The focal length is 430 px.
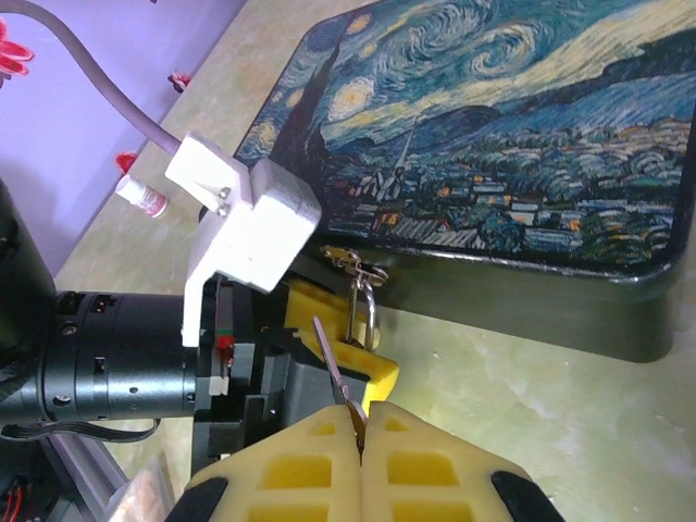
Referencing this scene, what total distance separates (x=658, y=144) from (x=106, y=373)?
0.20 m

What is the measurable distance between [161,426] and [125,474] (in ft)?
0.14

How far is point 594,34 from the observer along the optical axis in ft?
0.52

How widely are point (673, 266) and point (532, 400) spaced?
0.332 feet

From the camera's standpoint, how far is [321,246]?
0.19 m

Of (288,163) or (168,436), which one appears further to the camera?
(168,436)

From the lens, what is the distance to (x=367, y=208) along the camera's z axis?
0.595 ft

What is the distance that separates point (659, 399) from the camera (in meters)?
0.17

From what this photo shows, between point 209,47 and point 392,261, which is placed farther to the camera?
point 209,47

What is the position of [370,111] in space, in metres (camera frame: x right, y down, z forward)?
(0.010, -0.076, 0.214)

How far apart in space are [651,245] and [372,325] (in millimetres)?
122

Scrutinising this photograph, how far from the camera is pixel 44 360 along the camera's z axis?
0.499 ft

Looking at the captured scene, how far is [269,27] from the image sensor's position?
610mm

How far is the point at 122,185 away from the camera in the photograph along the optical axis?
477 millimetres

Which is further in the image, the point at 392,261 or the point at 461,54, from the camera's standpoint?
the point at 461,54

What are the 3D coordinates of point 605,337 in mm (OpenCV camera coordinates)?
(97, 29, 161)

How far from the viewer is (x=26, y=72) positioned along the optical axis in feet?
1.96
